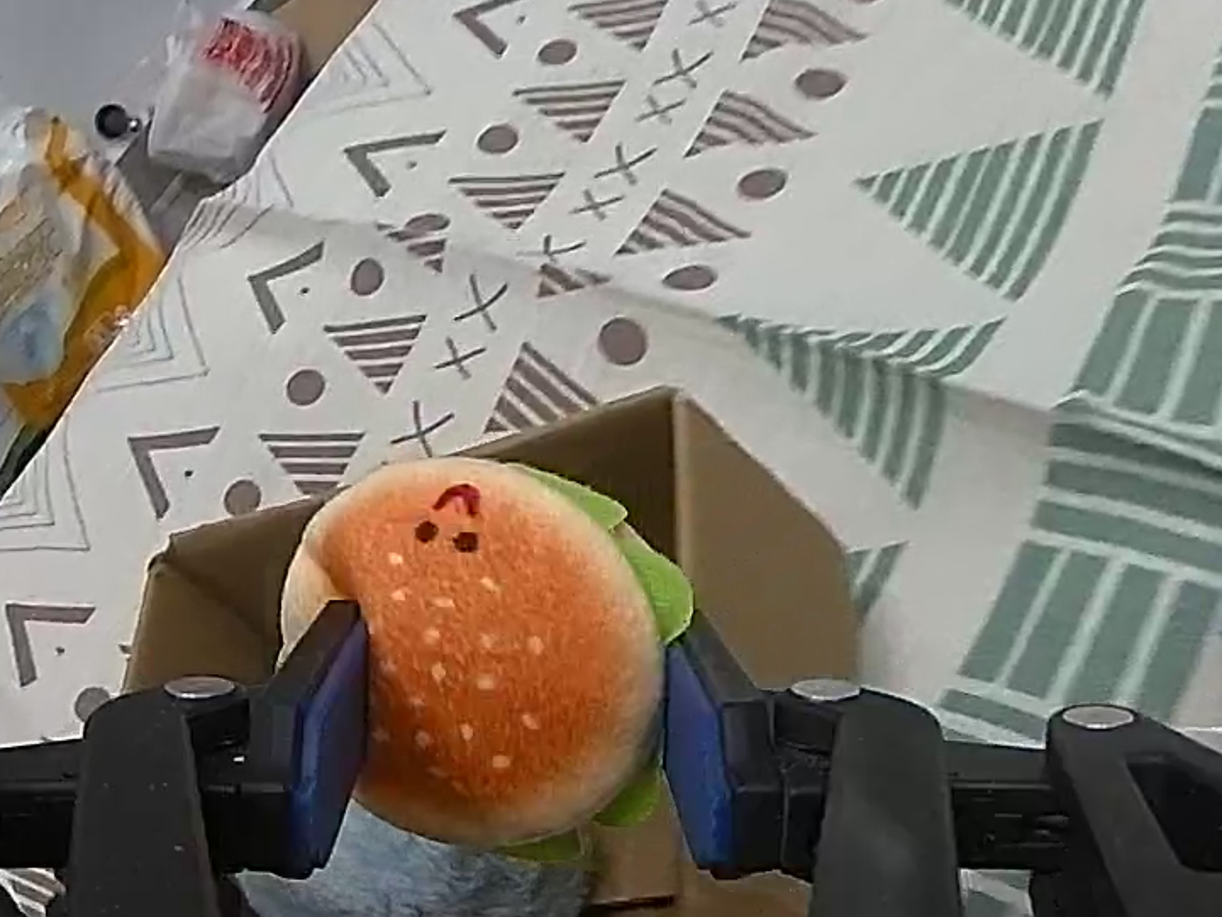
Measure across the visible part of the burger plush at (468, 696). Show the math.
Actual span ~ 4.2 cm
Endpoints: (440, 839), (515, 467)
Span in the image = sqrt((515 - 440)**2 + (839 - 467)**2) = 379 px
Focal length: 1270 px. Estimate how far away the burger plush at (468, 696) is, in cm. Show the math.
Depth = focal length * actual span / span in the image = 1270 * 4.2 / 379 = 14.1 cm
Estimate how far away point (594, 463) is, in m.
0.264
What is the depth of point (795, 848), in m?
0.093
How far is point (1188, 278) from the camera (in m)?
0.297
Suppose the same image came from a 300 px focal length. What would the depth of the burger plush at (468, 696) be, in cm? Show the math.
Depth = focal length * actual span / span in the image = 300 * 4.2 / 379 = 3.3 cm
